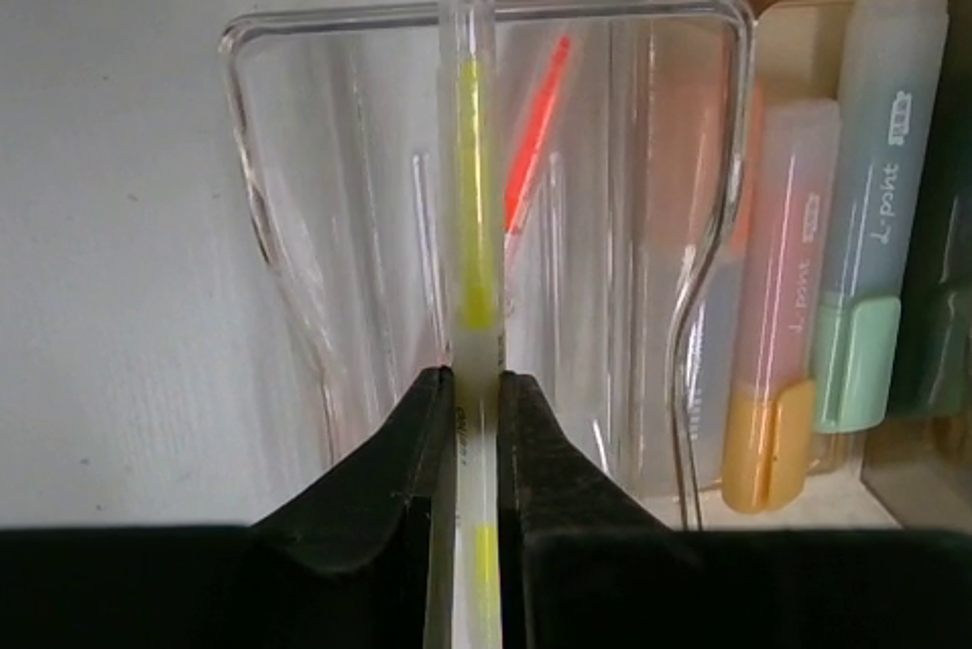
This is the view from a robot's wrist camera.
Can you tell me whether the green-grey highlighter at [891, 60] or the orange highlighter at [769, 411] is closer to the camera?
The green-grey highlighter.

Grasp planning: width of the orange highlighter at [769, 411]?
2.0 cm.

